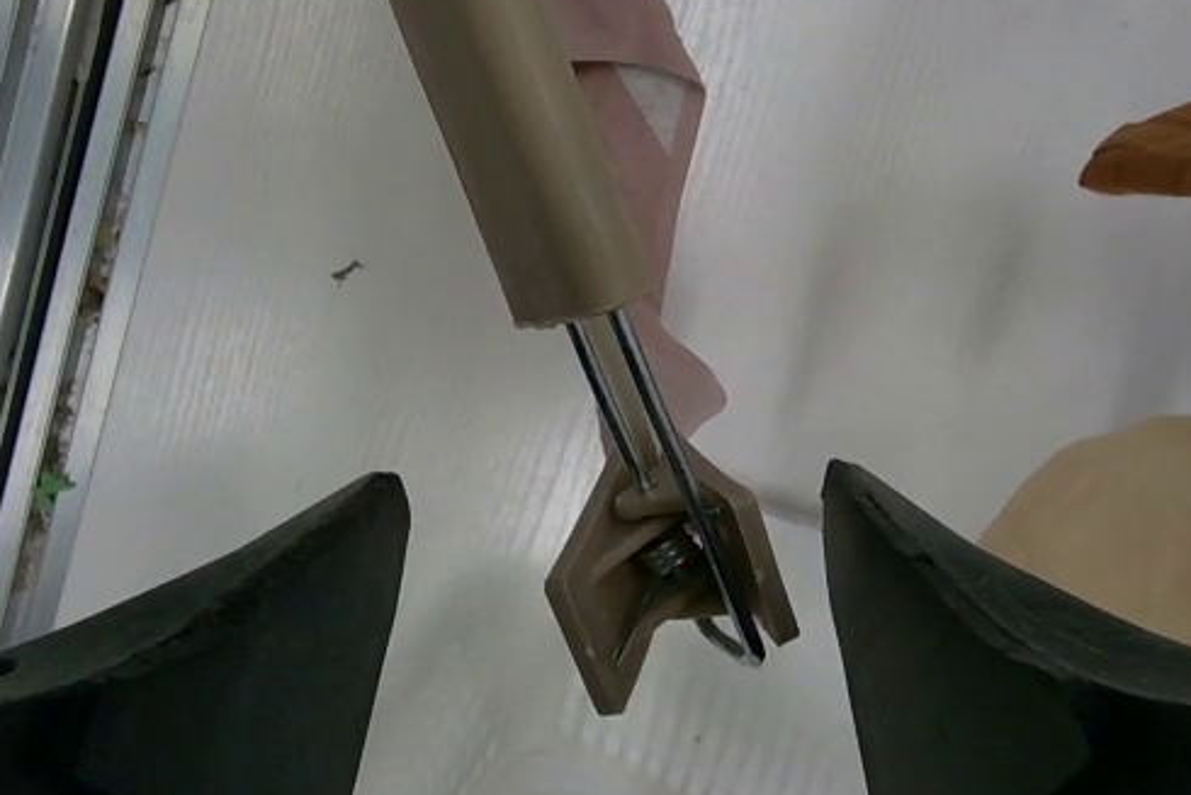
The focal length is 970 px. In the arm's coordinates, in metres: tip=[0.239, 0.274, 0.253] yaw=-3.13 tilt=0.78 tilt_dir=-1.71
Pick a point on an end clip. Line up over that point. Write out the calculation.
End clip: at (667, 594)
Spot straight below the gripper: (612, 485)
Gap right in the picture ≈ 0.005 m
Gap up in the picture ≈ -0.011 m
Picture right, in the arm's axes = (cos(yaw), sin(yaw)) = (cos(-3.13), sin(-3.13)) = (-1.000, -0.012)
Picture up, in the arm's axes = (-sin(yaw), cos(yaw)) = (0.012, -1.000)
Move = gap right × picture right + gap up × picture up = 0.005 × (-1.000, -0.012) + (-0.011) × (0.012, -1.000) = (-0.005, 0.011) m
New position = tip + move = (0.239, 0.274) + (-0.005, 0.011) = (0.234, 0.285) m
Distance to move = √((-0.005)² + 0.011²) = 0.012 m
Lined up already (within 0.02 m)? 0.012 < 0.02, so yes
